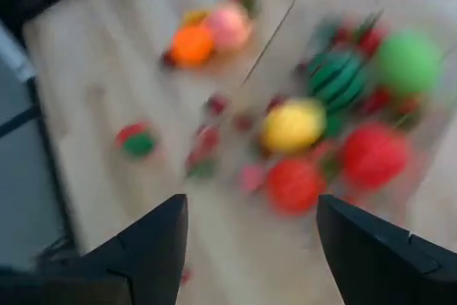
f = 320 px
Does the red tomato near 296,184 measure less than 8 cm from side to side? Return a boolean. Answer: True
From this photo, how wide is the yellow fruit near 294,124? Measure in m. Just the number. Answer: 0.06
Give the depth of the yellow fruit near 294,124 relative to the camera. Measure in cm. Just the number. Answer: 32
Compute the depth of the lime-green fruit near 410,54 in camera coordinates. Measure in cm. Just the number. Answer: 31
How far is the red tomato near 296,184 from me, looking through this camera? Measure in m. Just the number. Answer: 0.30
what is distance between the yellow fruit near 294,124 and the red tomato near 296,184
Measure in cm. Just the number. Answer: 6
